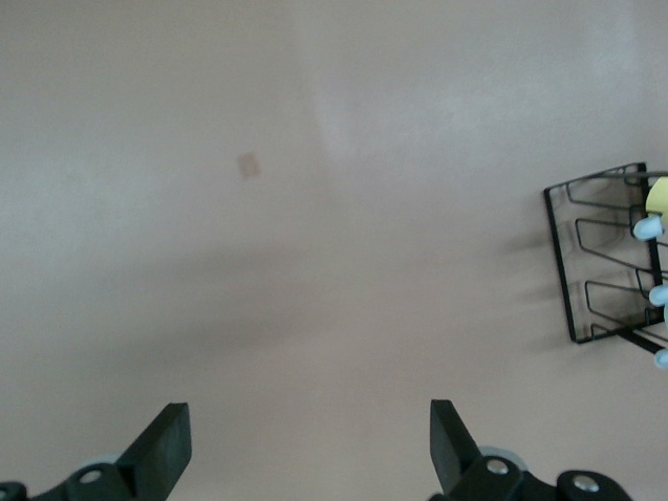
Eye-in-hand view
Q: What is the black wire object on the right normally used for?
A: Holding or drying items
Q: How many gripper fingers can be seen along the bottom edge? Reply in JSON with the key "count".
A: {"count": 2}
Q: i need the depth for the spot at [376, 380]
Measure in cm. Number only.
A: 57.7
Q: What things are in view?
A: A black wire rack with light blue and yellow parts, two dark gripper fingers and a plain pale surface with a small faint square mark are in view.
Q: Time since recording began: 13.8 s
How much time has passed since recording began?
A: 13.8 seconds have passed since recording began.
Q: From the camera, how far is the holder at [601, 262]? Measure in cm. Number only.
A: 55.5
